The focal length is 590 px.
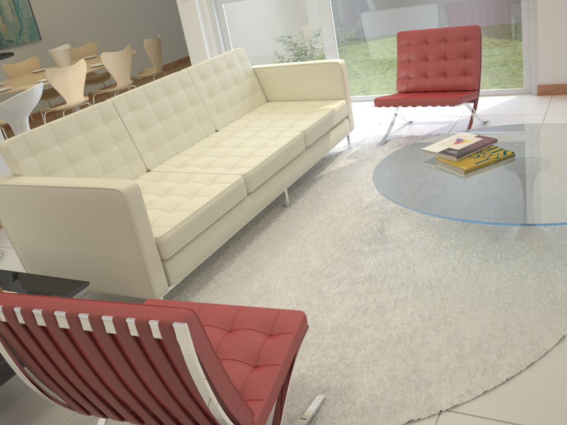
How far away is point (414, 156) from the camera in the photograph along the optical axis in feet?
10.9

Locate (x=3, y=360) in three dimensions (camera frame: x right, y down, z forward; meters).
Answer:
(-1.06, 0.56, 2.31)

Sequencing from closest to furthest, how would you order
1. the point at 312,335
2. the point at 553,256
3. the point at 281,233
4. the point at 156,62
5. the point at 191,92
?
the point at 312,335 < the point at 553,256 < the point at 281,233 < the point at 191,92 < the point at 156,62

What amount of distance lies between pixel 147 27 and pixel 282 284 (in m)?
8.40

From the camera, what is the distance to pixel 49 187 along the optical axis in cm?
287

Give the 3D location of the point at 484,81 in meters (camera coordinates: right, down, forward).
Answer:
(1.93, -1.25, 5.56)

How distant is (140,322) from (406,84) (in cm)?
396

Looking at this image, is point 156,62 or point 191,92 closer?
point 191,92

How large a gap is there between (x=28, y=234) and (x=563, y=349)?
8.43 feet

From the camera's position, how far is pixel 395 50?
5.84 m

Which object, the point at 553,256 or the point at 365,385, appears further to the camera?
the point at 553,256

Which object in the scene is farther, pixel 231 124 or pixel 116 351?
pixel 231 124

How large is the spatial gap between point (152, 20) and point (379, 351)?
9265 mm

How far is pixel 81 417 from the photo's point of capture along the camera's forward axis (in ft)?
8.00

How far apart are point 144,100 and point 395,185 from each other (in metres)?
1.83

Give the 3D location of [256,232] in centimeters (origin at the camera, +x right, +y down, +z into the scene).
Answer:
(-17, 12, 371)

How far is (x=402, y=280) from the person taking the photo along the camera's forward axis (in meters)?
2.90

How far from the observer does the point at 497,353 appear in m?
2.29

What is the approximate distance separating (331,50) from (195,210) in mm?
3645

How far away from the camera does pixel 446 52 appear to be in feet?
15.4

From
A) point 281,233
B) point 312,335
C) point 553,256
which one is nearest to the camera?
point 312,335

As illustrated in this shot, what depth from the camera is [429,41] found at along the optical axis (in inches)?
188

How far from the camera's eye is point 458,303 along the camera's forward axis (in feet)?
8.68
